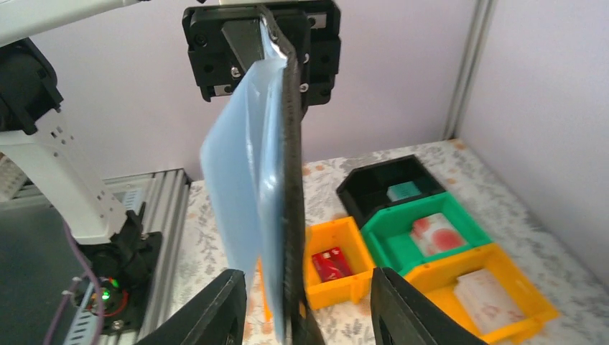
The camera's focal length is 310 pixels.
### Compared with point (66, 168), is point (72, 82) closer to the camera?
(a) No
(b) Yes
a

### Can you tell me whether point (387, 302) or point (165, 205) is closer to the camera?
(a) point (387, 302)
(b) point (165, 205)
a

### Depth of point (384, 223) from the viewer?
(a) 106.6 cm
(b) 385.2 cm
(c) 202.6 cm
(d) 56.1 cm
d

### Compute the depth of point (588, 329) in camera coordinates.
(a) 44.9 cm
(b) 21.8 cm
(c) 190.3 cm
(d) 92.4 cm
a

